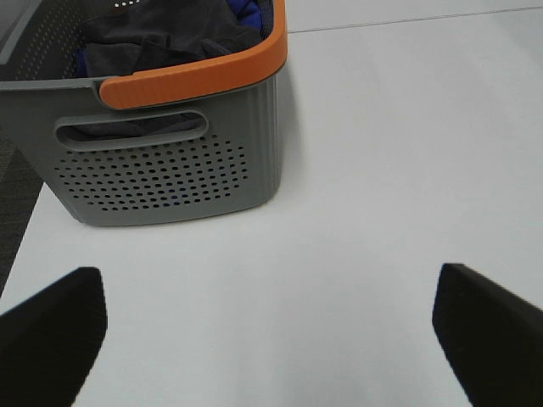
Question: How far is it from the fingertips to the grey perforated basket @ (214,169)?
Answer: 27.4 centimeters

